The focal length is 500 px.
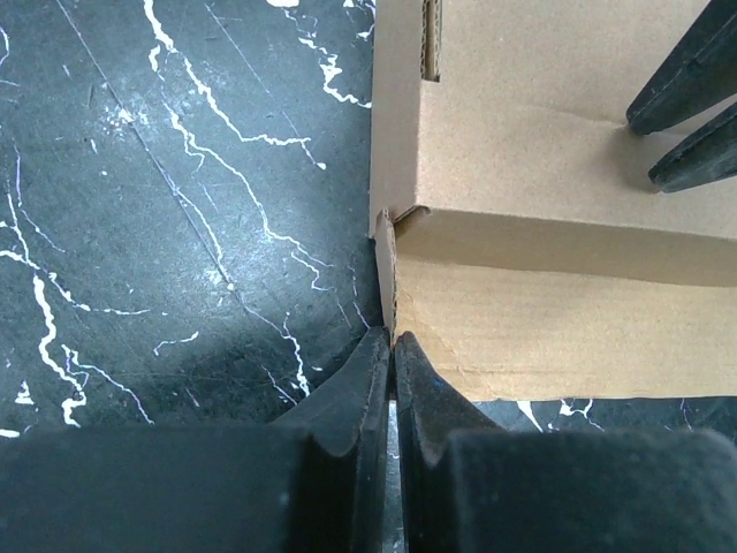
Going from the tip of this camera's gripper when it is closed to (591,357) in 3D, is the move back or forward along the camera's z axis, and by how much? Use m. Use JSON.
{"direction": "forward", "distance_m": 0.025}

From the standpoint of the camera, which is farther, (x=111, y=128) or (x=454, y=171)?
(x=111, y=128)

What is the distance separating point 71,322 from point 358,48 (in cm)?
12.2

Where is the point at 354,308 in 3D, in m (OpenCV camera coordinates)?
(-0.004, 0.010, 0.160)

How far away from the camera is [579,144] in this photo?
0.408ft

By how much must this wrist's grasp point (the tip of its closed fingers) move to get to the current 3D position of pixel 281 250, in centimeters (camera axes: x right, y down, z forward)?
(-3.4, -2.7, 0.8)

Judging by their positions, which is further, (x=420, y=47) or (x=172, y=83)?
(x=172, y=83)

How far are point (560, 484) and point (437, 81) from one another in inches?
4.20

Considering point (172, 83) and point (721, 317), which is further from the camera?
point (721, 317)

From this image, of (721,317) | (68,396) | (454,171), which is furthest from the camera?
(721,317)

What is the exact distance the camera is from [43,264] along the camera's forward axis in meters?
0.144

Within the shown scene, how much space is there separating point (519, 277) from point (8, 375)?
0.155m

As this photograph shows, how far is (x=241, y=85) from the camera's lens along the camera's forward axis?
15.9 centimetres

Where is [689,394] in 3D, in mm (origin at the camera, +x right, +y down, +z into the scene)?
(124, 46, 183)

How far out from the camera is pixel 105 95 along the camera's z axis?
151 mm

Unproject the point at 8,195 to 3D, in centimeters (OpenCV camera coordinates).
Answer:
(-9.9, -2.3, 14.3)

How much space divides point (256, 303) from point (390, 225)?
0.051 m

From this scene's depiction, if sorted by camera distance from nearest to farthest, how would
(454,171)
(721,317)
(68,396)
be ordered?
(454,171) → (68,396) → (721,317)

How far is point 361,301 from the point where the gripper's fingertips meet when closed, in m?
0.019

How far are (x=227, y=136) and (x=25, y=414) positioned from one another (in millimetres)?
96

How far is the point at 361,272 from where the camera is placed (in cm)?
16.2

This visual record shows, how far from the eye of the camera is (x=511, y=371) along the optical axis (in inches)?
6.60

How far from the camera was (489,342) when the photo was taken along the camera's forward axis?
0.166 m

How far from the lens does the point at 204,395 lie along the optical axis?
149 millimetres

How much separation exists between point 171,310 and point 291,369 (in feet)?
0.129

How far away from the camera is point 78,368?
0.469 ft

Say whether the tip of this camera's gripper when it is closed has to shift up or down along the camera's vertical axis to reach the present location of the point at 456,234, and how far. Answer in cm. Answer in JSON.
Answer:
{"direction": "up", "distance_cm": 3.0}
